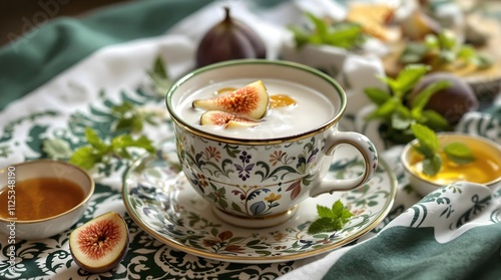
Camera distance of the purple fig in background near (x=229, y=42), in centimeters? 72 cm
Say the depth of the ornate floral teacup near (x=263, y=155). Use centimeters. 53 cm
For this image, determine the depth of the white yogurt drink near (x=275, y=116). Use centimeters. 56 cm
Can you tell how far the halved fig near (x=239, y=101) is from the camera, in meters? 0.56 m
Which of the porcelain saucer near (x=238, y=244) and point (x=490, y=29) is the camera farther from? point (x=490, y=29)
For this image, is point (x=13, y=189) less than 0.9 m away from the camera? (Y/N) Y
